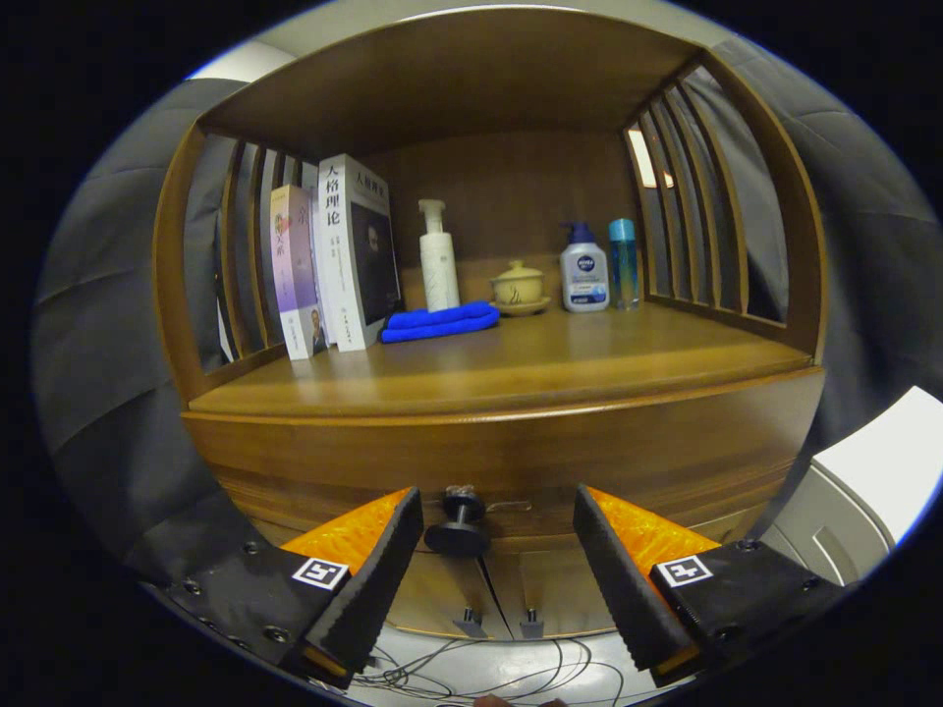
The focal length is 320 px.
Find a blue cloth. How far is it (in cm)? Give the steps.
Pixel: (437, 318)
Opposite edges: (385, 329), (499, 314)
Size in pixels = √((499 - 385)² + (329 - 314)²) = 115 px
Physical size ≈ 12.8 cm
Depth = focal length · physical size / size in pixels = 320 · 12.8 / 115 = 35.6 cm
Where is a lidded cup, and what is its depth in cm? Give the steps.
Pixel: (518, 285)
Opposite edges: (492, 291), (544, 286)
Size in pixels = √((544 - 492)² + (291 - 286)²) = 52 px
Physical size ≈ 6.7 cm
Depth = focal length · physical size / size in pixels = 320 · 6.7 / 52 = 41.2 cm
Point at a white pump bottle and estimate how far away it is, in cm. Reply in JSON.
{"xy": [436, 257], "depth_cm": 37.3}
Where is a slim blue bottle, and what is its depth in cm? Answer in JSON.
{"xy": [624, 263], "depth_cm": 38.7}
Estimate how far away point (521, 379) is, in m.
0.195
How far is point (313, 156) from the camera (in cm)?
34.2
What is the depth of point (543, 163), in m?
0.418
